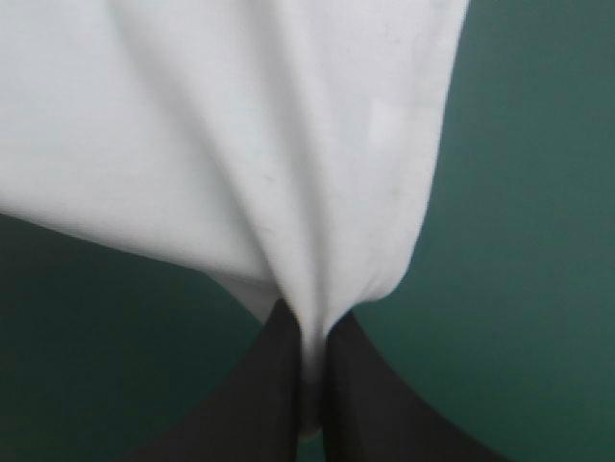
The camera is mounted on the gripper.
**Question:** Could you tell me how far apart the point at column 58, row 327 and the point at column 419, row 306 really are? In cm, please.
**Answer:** ~17.7 cm

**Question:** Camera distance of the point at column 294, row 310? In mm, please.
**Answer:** Depth: 108 mm.

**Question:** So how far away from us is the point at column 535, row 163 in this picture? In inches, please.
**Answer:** Roughly 8.6 in.

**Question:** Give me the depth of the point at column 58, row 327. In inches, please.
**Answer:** Approximately 9.3 in.

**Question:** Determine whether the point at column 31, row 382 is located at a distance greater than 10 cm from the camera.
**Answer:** Yes.

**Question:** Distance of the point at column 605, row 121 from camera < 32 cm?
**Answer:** Yes.

